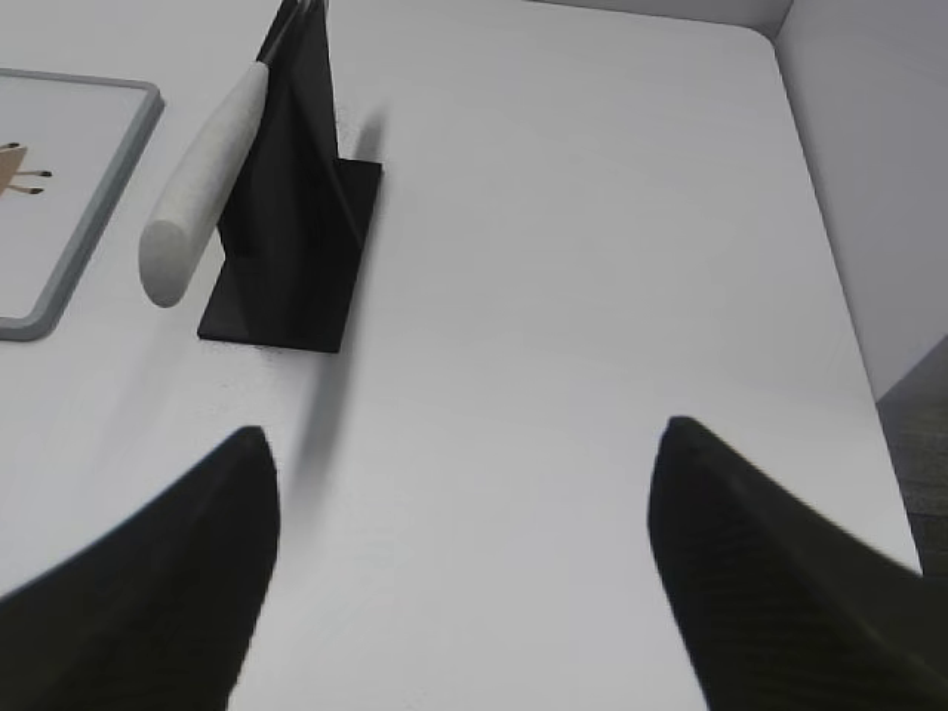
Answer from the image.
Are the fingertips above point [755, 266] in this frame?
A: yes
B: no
B
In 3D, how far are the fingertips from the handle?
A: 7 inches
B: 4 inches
A
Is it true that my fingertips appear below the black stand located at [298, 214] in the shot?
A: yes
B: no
A
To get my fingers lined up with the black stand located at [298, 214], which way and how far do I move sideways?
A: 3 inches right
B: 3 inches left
B
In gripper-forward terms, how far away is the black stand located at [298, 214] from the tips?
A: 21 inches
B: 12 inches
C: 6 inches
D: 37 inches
B
